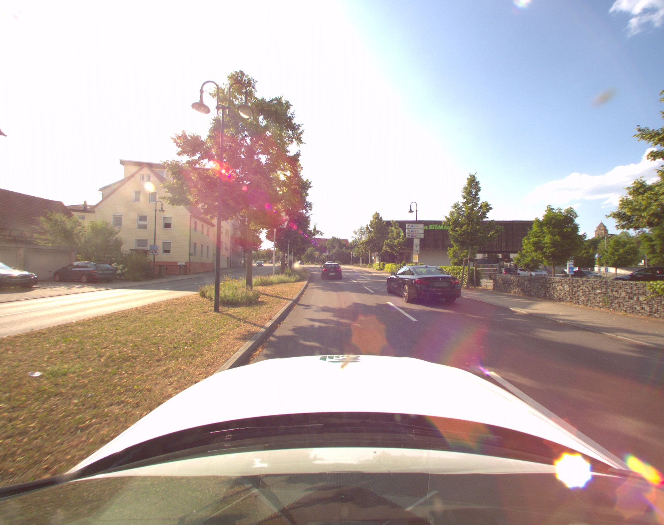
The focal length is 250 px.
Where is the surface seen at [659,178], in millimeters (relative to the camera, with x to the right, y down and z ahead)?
(7136, -1796, 5490)

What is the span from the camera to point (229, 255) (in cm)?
5010

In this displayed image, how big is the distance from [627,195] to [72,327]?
13.1 metres

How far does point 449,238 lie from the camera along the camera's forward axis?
1374 cm

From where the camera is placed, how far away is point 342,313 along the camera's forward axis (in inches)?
289

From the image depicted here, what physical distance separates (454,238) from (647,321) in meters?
8.06

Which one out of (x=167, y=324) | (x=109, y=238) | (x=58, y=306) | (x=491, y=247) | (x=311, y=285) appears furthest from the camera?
(x=491, y=247)

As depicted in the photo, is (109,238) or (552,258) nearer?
(552,258)

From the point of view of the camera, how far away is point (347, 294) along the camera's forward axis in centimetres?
1176

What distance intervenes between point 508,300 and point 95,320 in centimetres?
1248

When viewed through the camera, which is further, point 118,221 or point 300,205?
point 118,221

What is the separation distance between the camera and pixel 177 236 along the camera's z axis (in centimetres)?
2848

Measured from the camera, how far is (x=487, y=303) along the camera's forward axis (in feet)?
29.1

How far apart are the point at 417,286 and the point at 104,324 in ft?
27.3

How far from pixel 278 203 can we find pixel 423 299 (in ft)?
21.7

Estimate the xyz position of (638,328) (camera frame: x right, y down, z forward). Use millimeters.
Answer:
(6409, 1420, 5277)

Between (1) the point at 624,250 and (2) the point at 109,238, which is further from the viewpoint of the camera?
(1) the point at 624,250

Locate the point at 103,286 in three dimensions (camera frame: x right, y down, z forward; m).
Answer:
(-15.04, 1.63, 16.04)

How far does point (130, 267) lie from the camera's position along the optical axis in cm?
2027

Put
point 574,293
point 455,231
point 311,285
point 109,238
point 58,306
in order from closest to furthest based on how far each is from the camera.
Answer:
1. point 574,293
2. point 58,306
3. point 455,231
4. point 311,285
5. point 109,238

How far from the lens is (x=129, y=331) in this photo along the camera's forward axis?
195 inches

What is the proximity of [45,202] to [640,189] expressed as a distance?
52.4 meters

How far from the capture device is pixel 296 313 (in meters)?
7.42
